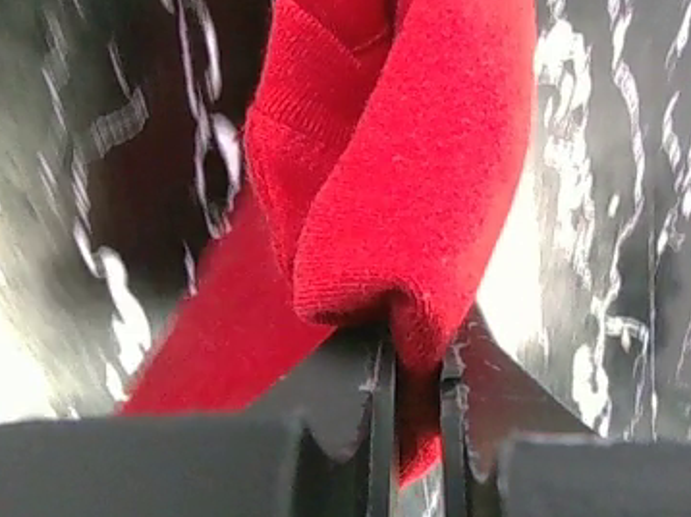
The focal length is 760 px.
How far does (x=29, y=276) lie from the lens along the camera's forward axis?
1.069ft

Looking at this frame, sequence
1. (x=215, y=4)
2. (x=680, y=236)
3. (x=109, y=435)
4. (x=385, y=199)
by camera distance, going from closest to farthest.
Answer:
(x=109, y=435) < (x=385, y=199) < (x=215, y=4) < (x=680, y=236)

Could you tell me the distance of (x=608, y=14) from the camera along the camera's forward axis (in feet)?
1.288

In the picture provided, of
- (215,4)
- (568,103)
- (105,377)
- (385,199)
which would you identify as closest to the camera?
(385,199)

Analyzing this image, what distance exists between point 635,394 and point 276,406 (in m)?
0.442

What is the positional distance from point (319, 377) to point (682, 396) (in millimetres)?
468

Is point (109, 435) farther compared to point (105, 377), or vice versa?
point (105, 377)

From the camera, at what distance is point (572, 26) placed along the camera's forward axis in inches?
15.22

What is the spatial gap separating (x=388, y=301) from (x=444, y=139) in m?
0.032

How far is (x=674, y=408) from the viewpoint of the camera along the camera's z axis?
0.493 m

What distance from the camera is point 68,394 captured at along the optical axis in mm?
345

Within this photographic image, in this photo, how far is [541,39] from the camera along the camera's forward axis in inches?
15.00

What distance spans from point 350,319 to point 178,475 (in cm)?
7.3

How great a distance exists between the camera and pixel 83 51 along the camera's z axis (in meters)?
0.309

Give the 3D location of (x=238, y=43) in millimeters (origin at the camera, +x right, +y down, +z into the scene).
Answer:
(-46, -94, 328)

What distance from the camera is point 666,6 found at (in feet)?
1.329

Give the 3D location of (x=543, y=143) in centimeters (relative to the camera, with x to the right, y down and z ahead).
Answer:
(10.8, -6.3, 39.9)

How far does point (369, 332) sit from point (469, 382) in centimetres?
2.1

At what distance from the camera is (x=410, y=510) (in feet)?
1.412

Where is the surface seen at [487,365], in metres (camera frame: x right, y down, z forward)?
(0.018, 0.014, 0.096)

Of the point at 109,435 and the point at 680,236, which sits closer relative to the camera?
the point at 109,435
